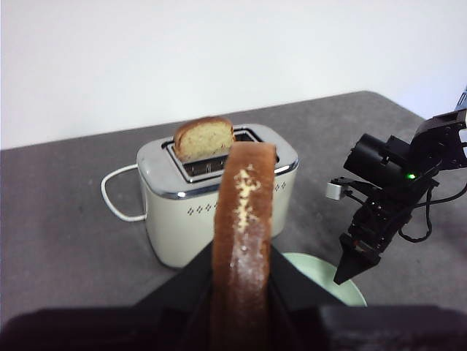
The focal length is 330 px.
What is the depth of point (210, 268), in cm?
9.8
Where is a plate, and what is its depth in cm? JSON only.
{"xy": [319, 270], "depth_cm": 55.8}
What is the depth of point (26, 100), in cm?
75.4
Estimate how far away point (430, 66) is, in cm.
136.4
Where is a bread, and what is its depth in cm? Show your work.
Position in the image: (201, 138)
Opposite edges: (174, 144), (233, 131)
Apparent size = √((233 - 174)² + (144 - 131)²) = 60 px
Physical size ≈ 9.8 cm
Distance from the camera = focal length × physical size / apparent size = 330 × 9.8 / 60 = 53.9 cm
